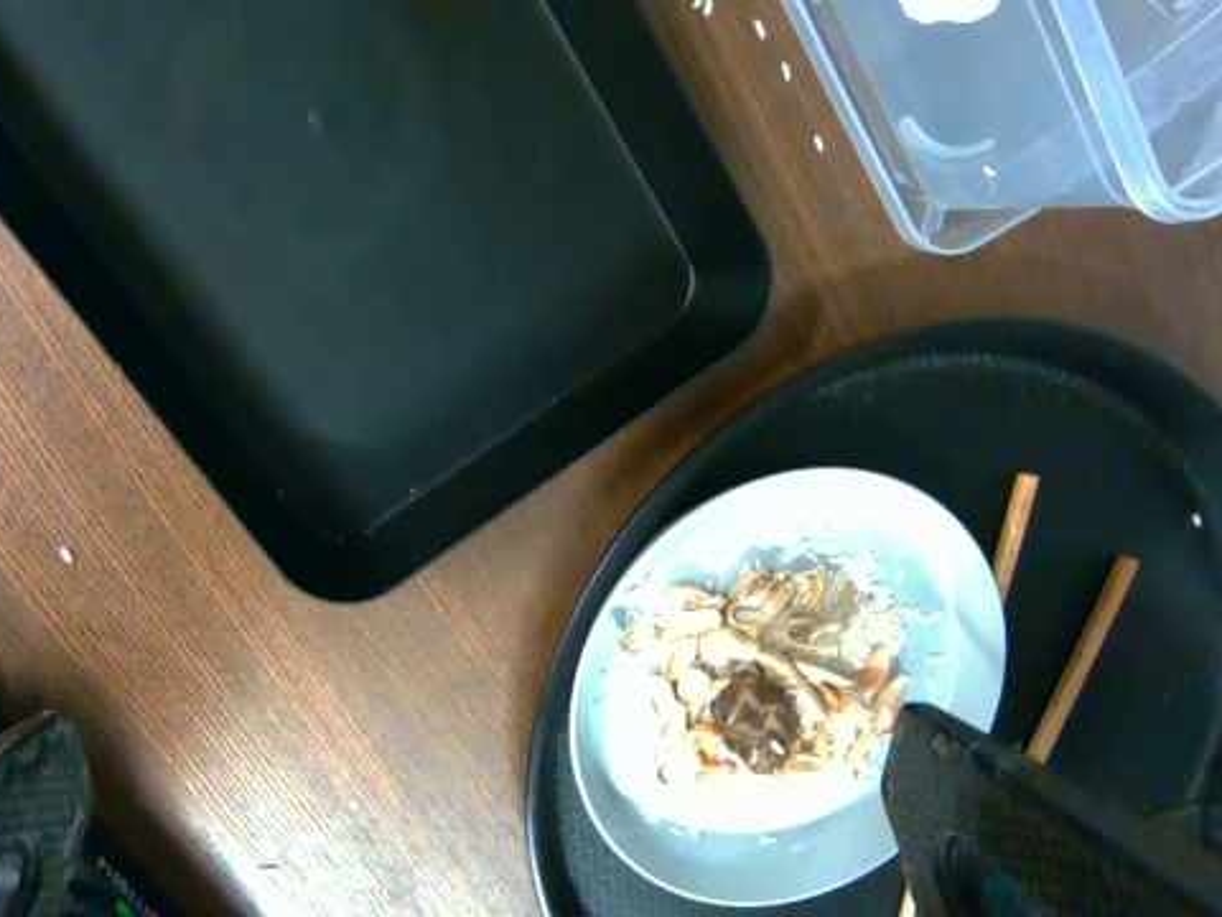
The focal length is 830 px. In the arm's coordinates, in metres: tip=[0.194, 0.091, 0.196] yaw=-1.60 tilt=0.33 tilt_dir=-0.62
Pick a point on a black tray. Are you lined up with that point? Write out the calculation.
Black tray: pixel (976, 403)
Going straight down, the gripper lands at: (384, 447)
Error right in the image ≈ 0.241 m
Error up in the image ≈ 0.014 m
Image right, in the arm's axes = (cos(yaw), sin(yaw)) = (cos(-1.60), sin(-1.60)) = (-0.029, -1.000)
Image up, in the arm's axes = (-sin(yaw), cos(yaw)) = (1.000, -0.029)
Move = error right × image right + error up × image up = 0.241 × (-0.029, -1.000) + 0.014 × (1.000, -0.029) = (0.007, -0.241) m
Target = tip + move = (0.194, 0.091) + (0.007, -0.241) = (0.201, -0.150) m
Distance to move = √(0.007² + (-0.241)²) = 0.241 m
Lined up (within 0.02 m)? 0.241 ≥ 0.02, so no
